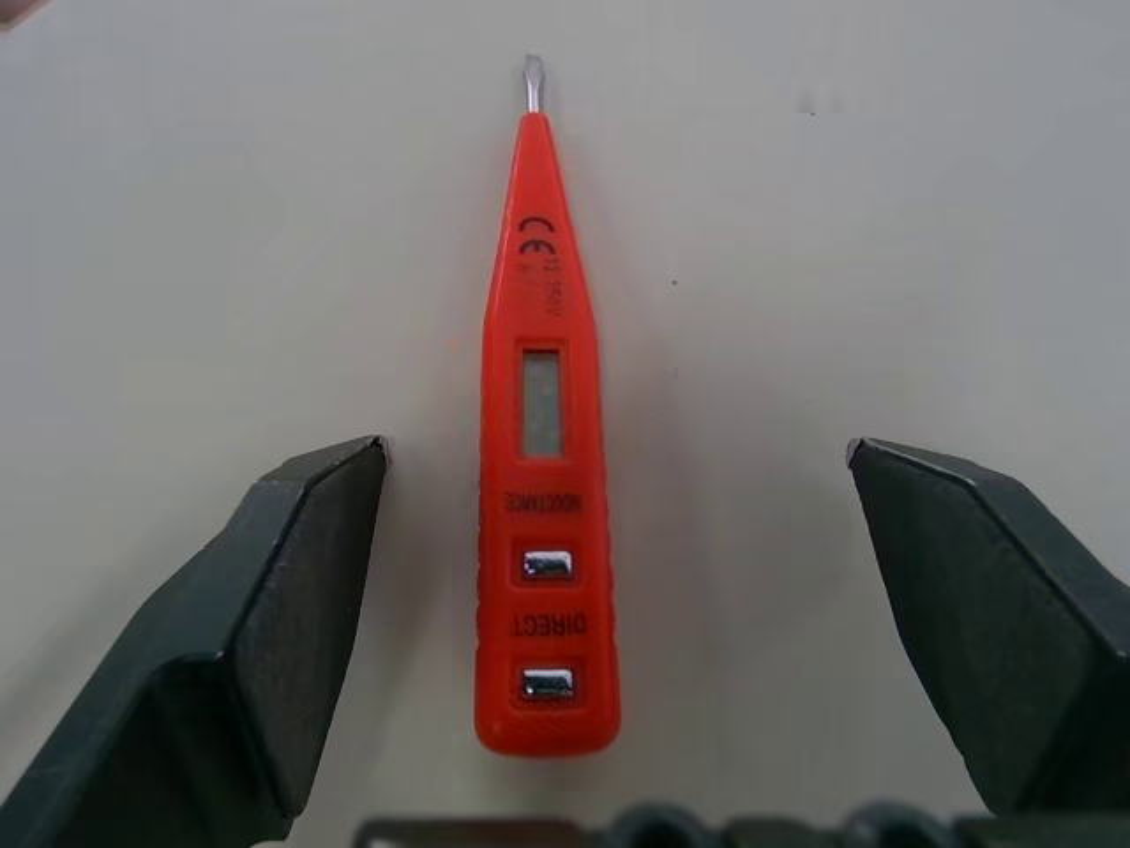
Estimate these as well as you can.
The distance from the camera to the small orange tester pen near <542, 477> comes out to 3.7 in.
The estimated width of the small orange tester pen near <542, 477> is 0.7 in.
